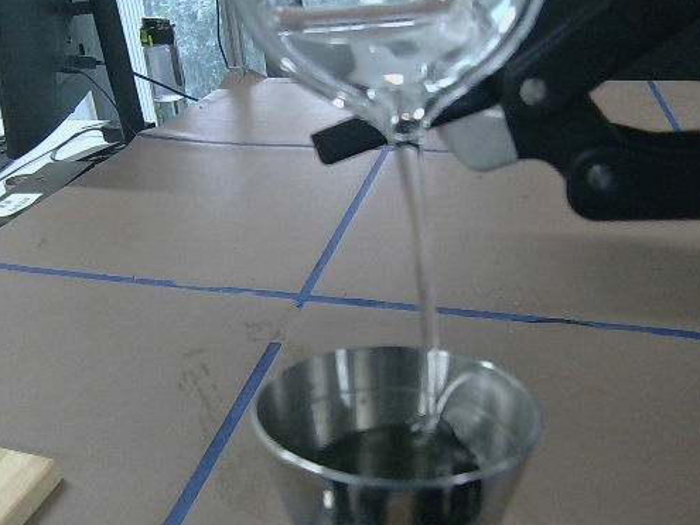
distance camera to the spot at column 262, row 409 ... 23.7 cm.
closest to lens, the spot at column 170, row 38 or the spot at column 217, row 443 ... The spot at column 217, row 443.
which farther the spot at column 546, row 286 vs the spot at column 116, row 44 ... The spot at column 116, row 44.
